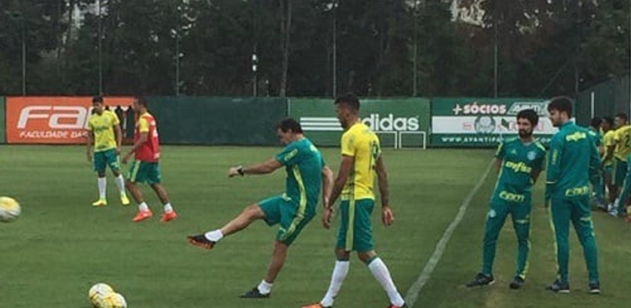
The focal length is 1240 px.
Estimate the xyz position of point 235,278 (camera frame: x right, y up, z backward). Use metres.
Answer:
(-0.82, -1.27, -12.65)

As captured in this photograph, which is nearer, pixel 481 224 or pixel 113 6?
pixel 481 224

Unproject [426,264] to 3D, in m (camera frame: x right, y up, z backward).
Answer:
(1.25, -1.24, -13.93)

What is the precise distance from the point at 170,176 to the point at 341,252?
20364 mm

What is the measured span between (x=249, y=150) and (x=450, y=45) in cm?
2301

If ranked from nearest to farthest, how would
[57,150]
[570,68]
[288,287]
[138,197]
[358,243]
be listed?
[358,243] → [288,287] → [138,197] → [57,150] → [570,68]

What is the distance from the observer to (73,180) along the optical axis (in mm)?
28227

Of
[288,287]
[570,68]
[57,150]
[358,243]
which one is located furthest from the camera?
[570,68]

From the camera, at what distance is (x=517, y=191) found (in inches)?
469

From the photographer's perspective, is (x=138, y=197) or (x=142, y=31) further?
(x=142, y=31)

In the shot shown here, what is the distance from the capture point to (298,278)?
12.6 meters

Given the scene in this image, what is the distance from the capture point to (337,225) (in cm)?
1811

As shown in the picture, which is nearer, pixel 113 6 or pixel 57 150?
pixel 57 150

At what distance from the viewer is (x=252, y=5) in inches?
2706

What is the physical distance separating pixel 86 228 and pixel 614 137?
932cm

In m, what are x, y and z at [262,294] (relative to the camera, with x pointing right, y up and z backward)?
(-0.49, -1.28, -11.29)

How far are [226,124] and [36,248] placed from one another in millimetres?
38296

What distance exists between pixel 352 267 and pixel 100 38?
55356 mm

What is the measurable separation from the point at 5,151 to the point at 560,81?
31.4 metres

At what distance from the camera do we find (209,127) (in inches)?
2101

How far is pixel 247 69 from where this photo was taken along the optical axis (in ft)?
224

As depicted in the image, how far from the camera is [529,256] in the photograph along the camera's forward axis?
14.7 meters

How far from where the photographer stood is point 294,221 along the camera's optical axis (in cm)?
1110
